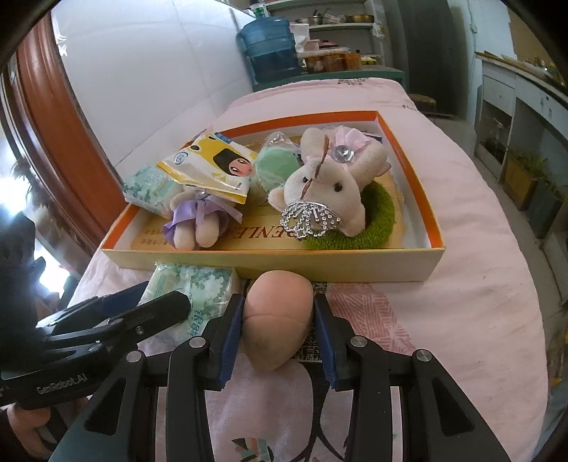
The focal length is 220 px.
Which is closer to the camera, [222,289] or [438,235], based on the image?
[438,235]

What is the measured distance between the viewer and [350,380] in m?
0.064

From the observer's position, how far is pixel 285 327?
100 millimetres

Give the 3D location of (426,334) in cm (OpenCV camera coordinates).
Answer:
(8.4, 5.3, 9.8)

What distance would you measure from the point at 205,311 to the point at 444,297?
0.149 meters

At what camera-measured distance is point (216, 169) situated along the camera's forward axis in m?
0.171

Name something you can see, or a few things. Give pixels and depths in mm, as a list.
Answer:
- yellow box (340, 272): 123 mm
- pink bed (461, 320): 94 mm

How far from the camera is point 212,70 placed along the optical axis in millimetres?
572

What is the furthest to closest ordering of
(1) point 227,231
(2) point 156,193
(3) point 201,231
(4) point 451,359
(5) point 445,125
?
1. (5) point 445,125
2. (2) point 156,193
3. (1) point 227,231
4. (3) point 201,231
5. (4) point 451,359

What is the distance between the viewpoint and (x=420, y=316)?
4.16 inches

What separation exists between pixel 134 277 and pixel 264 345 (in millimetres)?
168

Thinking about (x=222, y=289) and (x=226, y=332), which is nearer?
(x=226, y=332)

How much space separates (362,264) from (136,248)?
23.4 centimetres

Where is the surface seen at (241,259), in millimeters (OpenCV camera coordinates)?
(-23, 9, 130)

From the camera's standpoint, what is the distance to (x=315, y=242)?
0.141 m

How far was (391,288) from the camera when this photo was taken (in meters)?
0.122

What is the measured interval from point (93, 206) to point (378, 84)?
721 millimetres

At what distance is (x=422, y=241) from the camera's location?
124 millimetres
